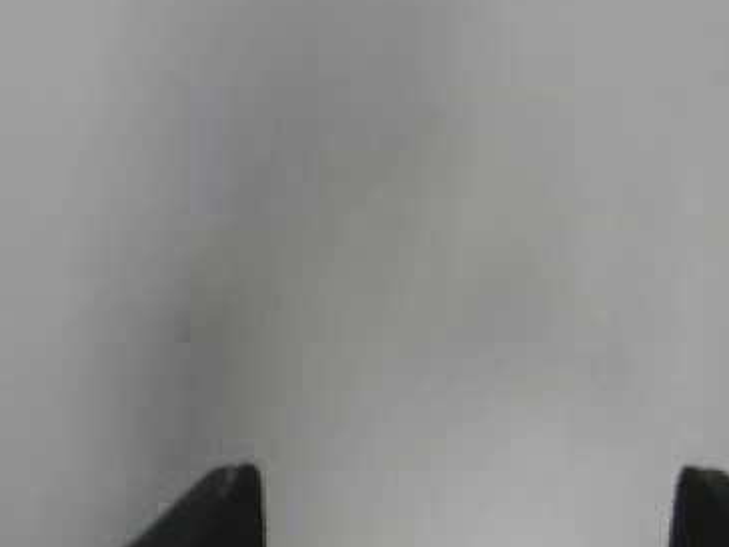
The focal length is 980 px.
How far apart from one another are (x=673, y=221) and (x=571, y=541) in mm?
86

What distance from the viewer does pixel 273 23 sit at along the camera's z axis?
246mm

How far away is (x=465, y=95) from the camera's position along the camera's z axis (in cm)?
24.5

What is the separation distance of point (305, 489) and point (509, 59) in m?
0.120

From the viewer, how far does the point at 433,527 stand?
25.2cm

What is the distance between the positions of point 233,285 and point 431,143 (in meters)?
0.061

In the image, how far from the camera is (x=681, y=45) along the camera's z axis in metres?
0.241

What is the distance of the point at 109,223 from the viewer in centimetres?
25.1

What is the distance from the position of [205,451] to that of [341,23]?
0.113 metres

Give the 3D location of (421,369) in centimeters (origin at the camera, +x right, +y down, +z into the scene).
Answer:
(1.5, 2.4, 24.9)

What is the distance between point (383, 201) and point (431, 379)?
4.7 cm

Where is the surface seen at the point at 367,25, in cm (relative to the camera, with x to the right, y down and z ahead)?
(0.1, -6.1, 24.5)

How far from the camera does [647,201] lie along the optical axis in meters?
0.243

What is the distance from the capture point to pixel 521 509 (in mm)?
250

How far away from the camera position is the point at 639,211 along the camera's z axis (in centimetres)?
24.4

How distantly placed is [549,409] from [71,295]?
12.3 centimetres

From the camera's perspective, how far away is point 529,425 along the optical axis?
249mm

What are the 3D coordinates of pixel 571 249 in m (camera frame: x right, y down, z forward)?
(0.052, -0.006, 0.245)
